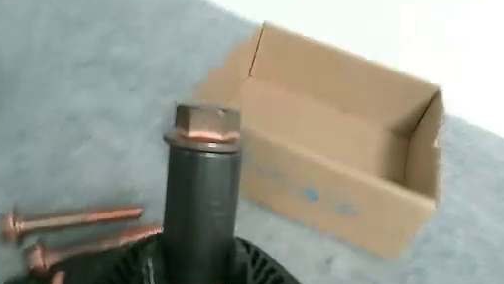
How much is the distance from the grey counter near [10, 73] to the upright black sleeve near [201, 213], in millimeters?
282 millimetres
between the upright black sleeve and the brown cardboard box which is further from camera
the brown cardboard box
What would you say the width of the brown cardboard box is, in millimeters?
151 millimetres
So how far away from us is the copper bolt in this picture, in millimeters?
102 millimetres
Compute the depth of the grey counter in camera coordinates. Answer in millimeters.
331 millimetres
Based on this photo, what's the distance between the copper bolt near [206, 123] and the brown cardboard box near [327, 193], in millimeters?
162 millimetres
